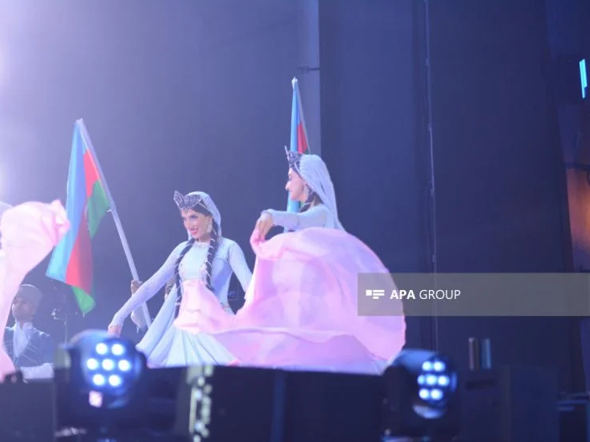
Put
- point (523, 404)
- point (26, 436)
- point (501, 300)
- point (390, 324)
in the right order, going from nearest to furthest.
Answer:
point (26, 436) → point (523, 404) → point (390, 324) → point (501, 300)

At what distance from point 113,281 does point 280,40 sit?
2290mm

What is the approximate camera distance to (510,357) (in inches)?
546

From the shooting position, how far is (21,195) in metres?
12.3

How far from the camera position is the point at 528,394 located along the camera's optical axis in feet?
24.4

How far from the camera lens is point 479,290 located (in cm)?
1361

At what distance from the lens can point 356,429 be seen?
643 cm

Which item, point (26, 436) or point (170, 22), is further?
point (170, 22)

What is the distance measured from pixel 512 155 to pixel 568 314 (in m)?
1.29

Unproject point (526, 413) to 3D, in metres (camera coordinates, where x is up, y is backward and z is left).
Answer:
(-0.76, -7.38, -0.91)

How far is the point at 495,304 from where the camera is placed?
44.7ft

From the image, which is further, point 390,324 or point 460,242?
point 460,242

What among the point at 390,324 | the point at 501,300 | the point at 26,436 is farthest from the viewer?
the point at 501,300

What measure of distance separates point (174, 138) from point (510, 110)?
2.82 m

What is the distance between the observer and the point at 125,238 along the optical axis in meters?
12.7

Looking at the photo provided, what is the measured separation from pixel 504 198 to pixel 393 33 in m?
1.51

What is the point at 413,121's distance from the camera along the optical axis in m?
14.0

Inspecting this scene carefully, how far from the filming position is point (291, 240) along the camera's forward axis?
35.4 feet

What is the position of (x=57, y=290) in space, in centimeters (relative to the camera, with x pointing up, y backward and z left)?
(-47, -1265, 160)

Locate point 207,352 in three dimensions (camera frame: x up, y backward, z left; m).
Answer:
(-0.77, -11.02, 0.52)

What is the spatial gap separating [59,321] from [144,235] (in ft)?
2.66

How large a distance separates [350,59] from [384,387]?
7685 mm
